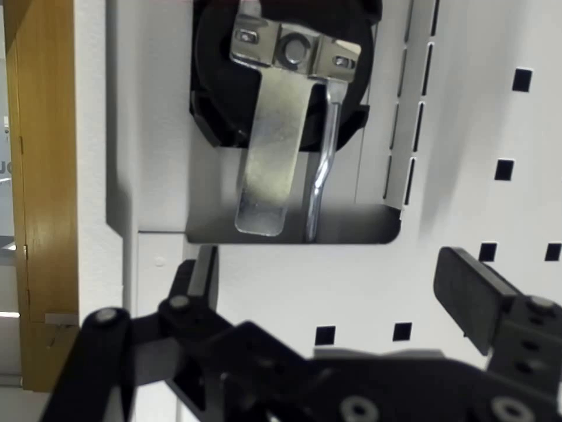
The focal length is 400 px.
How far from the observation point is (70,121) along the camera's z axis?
88.23 inches

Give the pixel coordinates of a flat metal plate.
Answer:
[276, 146]

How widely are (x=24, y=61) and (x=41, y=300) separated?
143.7 centimetres

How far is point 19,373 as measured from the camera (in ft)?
8.311

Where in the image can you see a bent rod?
[325,158]

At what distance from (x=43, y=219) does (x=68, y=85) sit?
2.652 feet

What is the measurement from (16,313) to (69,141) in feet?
3.940

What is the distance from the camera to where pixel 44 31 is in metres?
2.181

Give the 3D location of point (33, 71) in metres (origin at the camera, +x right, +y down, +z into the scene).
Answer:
(-1.432, -0.807, 2.204)

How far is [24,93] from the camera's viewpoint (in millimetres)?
2216

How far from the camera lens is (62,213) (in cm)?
230.4

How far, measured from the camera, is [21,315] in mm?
2386

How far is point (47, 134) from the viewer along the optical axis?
2.245m

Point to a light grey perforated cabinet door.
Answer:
(345, 275)

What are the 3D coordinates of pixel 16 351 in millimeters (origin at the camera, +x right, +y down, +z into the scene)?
(-1752, 932, 2514)

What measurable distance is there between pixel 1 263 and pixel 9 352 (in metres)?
0.609

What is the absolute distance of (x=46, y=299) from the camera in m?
2.370
